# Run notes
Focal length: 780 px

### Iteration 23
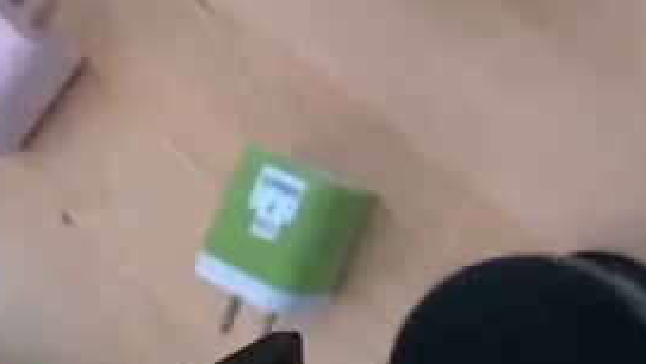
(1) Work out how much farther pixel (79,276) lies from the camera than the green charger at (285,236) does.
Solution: roughly 2.7 in
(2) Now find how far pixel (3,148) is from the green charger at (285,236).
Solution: roughly 4.8 in
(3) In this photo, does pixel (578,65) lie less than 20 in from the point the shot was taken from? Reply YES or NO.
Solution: YES
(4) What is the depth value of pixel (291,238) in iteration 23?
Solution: roughly 8.2 in
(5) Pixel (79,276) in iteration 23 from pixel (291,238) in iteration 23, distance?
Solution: roughly 4.0 in

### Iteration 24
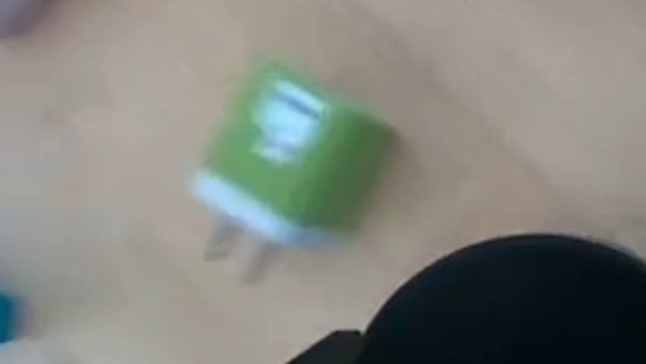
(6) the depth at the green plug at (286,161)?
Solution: roughly 7.5 in

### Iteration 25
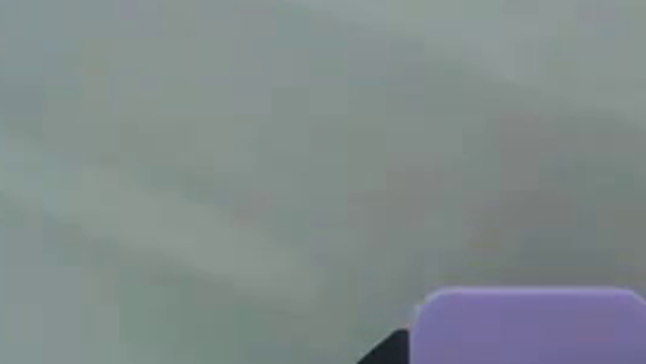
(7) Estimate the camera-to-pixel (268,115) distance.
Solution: roughly 6.5 in
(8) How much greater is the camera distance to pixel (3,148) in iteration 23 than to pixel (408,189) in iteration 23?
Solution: roughly 2.1 in
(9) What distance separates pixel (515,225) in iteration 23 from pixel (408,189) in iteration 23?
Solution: roughly 1.3 in
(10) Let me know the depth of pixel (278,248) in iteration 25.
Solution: roughly 6.3 in
